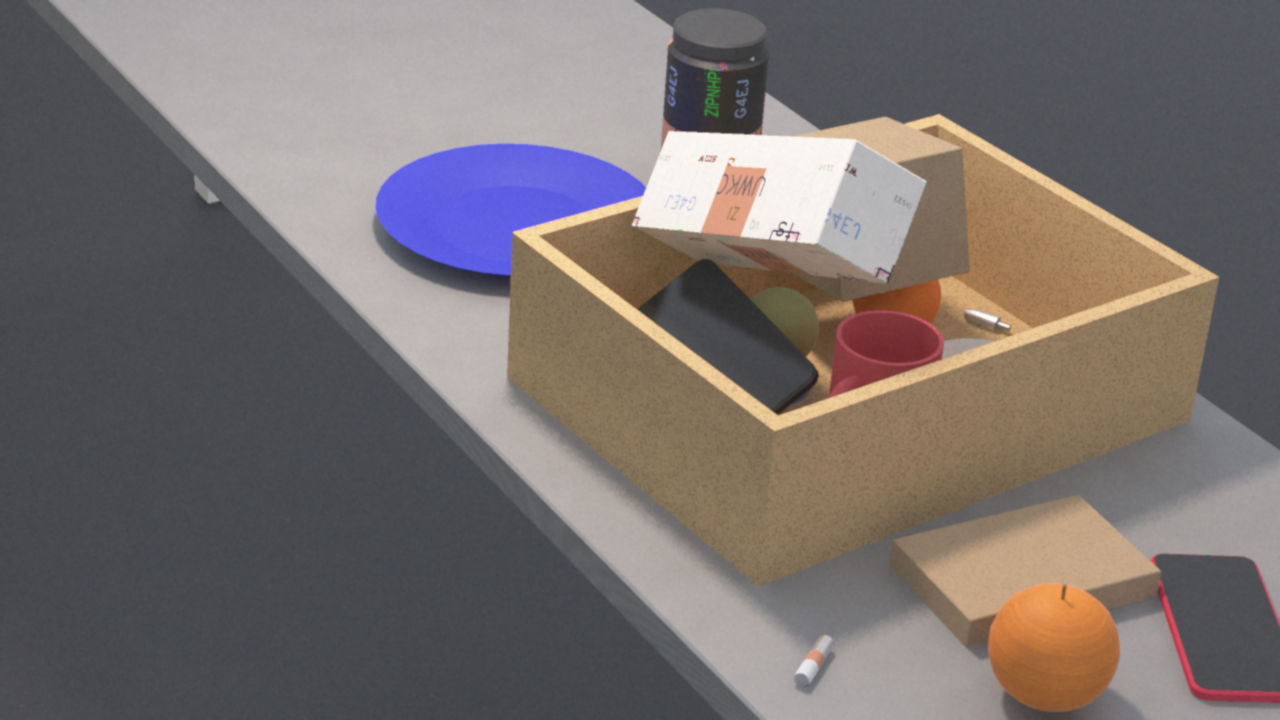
depth check: the plate at pixel (493, 199) vs the battery at pixel (813, 661), which is farther
The plate

Is the plug at pixel (986, 320) nearer the camera than the box at pixel (781, 204) is?
No

Does the camera see pixel (634, 175) from a shorter distance than pixel (677, 355)?
No

In this picture, how far from the camera is pixel (526, 665)?
Roughly 263 cm

Please tell me the depth of pixel (1081, 679) as seen from the camera.
Roughly 153 cm

